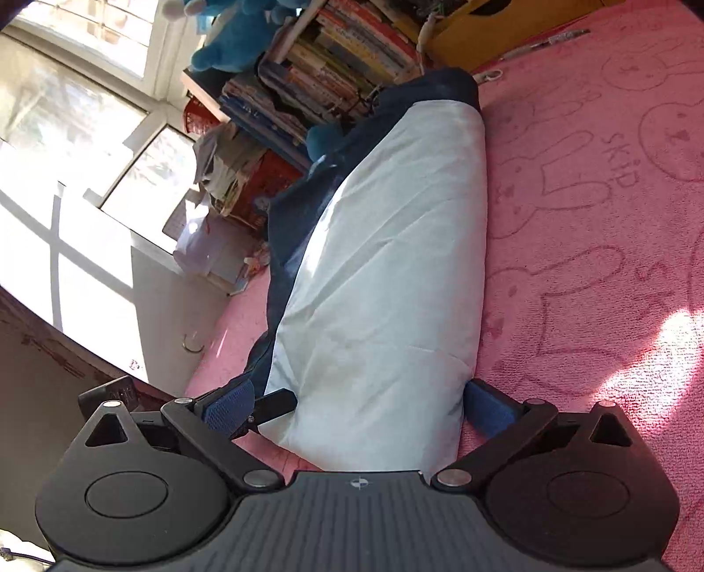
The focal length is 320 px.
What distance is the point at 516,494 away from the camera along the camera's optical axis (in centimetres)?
4.7

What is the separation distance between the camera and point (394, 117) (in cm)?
24.6

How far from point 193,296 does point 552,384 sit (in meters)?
0.884

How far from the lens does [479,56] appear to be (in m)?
0.316

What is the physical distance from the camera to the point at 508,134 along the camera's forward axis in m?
0.232

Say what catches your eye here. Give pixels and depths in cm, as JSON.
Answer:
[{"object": "blue plush toy", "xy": [229, 34], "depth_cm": 38.8}]

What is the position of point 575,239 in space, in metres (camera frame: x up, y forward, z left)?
(0.033, 0.144, -0.113)

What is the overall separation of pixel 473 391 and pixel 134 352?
0.860m

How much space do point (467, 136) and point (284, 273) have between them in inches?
7.85

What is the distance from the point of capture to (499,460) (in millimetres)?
60

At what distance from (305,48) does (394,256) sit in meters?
0.472

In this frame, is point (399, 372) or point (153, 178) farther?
point (153, 178)

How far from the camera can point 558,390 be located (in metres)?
0.118

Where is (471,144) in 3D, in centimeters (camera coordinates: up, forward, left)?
(11.2, 20.5, -7.9)

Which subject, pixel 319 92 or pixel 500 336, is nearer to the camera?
pixel 500 336

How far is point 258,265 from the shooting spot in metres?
0.677

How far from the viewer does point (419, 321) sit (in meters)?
0.159

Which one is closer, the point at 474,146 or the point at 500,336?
the point at 500,336
